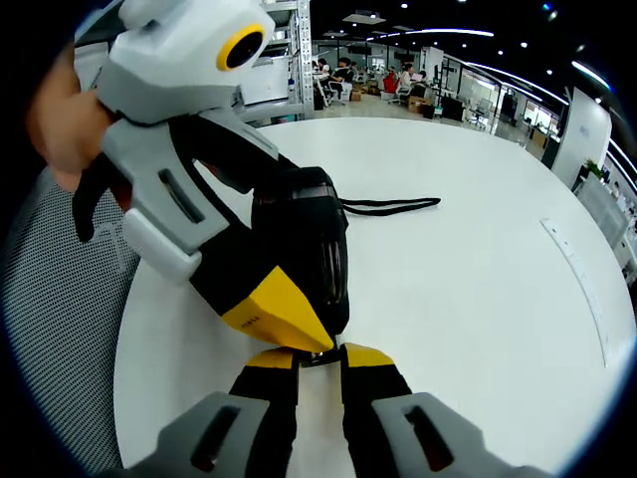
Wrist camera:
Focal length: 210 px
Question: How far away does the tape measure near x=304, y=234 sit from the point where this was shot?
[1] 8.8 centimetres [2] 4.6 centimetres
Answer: [1]

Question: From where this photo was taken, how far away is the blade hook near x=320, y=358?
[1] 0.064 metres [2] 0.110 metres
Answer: [2]

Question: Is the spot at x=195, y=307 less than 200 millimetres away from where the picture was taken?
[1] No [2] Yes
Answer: [2]

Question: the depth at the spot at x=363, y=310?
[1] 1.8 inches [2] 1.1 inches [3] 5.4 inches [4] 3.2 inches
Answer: [3]

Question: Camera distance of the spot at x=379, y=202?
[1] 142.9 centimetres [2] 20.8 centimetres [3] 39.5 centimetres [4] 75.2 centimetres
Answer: [2]

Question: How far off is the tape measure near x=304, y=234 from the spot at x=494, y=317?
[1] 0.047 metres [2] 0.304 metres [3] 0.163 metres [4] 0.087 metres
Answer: [3]

